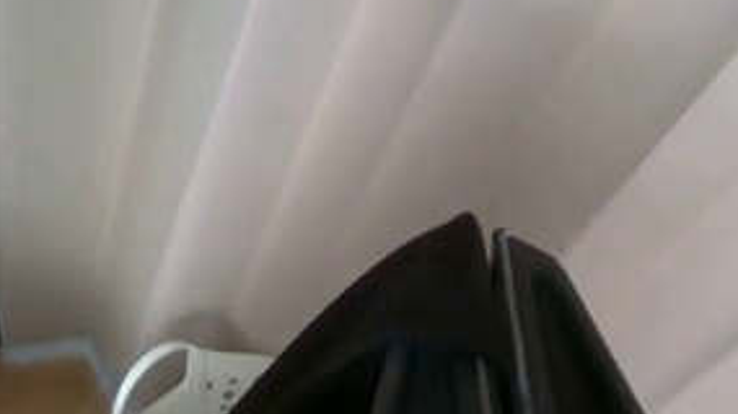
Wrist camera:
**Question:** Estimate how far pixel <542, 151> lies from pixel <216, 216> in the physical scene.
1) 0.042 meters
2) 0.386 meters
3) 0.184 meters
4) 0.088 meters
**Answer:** 2

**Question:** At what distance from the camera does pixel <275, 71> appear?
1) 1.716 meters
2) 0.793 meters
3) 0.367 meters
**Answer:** 2

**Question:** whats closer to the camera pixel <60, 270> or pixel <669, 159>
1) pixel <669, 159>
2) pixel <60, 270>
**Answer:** 1

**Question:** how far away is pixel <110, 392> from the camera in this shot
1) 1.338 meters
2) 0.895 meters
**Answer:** 1

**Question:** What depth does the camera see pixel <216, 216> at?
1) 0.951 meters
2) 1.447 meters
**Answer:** 1

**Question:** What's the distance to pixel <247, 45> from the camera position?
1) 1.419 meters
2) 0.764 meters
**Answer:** 2

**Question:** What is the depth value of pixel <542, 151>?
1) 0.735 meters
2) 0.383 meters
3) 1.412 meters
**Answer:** 1

